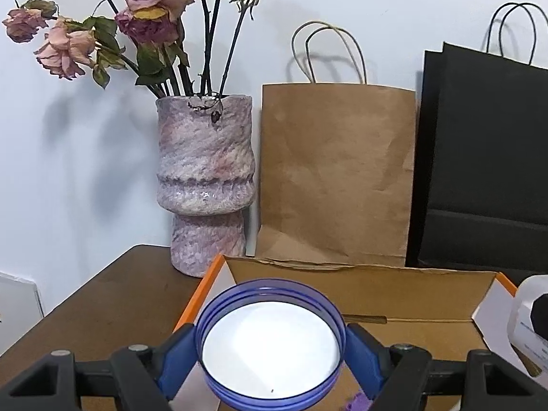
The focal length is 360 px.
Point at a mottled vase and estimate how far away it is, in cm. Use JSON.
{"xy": [205, 186], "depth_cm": 42.7}
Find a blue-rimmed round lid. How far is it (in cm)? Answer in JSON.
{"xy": [269, 349], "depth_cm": 14.1}
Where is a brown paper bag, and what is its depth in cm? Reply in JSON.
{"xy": [334, 177], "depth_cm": 44.8}
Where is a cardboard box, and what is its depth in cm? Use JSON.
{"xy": [418, 292], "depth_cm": 38.5}
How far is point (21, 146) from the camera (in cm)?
60.5
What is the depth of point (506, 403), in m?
0.061
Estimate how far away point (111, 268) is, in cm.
50.1
